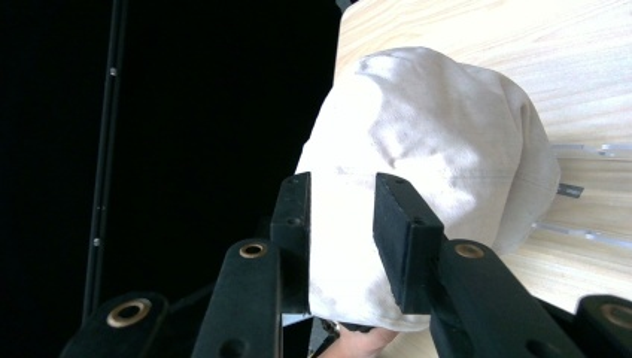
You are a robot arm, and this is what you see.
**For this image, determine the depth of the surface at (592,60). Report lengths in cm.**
28.8 centimetres.

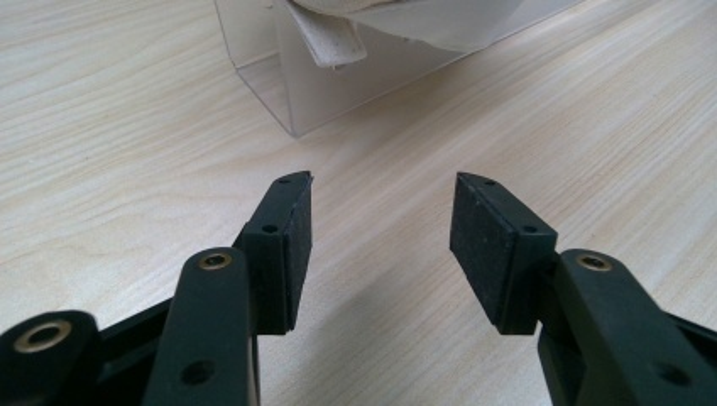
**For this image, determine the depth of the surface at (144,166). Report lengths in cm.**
17.0 centimetres.

